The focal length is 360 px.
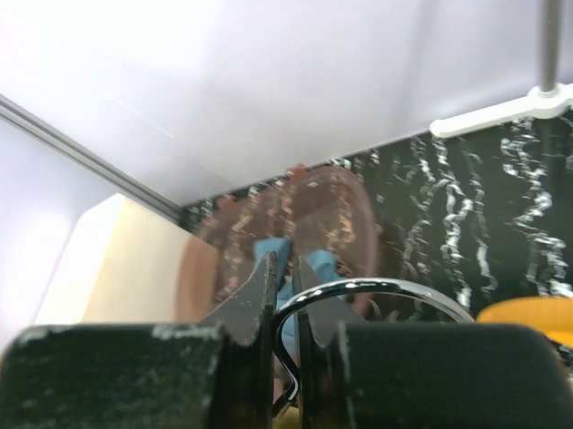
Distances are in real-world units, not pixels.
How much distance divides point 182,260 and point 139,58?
40.0cm

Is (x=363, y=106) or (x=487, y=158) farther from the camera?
(x=363, y=106)

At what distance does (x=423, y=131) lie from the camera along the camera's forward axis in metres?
0.72

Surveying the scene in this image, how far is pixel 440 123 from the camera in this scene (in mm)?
678

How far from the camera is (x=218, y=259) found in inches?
33.53

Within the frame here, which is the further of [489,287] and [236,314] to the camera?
[489,287]

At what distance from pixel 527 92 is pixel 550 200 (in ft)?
0.70

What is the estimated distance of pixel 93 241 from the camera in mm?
676

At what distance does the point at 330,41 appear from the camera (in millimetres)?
564

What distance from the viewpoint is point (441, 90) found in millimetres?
631

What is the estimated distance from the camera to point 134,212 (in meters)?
0.69

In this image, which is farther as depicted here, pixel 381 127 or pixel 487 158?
pixel 381 127

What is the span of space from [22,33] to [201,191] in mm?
499

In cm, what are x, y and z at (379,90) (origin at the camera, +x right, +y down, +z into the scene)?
(16.8, -22.5, 64.2)

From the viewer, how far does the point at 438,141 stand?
27.15 inches

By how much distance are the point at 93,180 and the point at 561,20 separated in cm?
94.3

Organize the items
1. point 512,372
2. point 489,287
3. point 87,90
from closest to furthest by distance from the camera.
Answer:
point 512,372, point 489,287, point 87,90

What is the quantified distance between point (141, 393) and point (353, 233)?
68.0cm

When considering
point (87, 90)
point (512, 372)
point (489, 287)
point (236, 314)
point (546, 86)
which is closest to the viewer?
point (512, 372)

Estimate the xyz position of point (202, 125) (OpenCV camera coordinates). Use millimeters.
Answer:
(-176, -186, 745)

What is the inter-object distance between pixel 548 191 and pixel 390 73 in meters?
0.32

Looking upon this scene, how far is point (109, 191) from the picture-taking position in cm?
89.3

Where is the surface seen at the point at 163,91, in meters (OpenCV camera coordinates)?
(-0.232, -0.232, 0.670)
